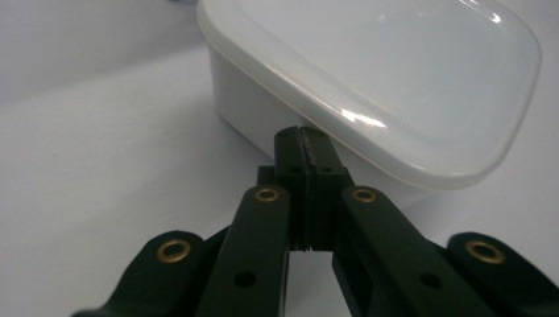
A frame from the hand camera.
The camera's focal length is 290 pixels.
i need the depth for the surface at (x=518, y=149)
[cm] About 18.0 cm.
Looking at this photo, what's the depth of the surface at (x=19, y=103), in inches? Somewhere near 5.5 in.
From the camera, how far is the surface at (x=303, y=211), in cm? 8.4 cm from the camera.
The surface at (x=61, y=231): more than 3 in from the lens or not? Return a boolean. True
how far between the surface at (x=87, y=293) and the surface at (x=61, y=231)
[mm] I get 28 mm.
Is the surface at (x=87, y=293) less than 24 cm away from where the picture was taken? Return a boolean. True
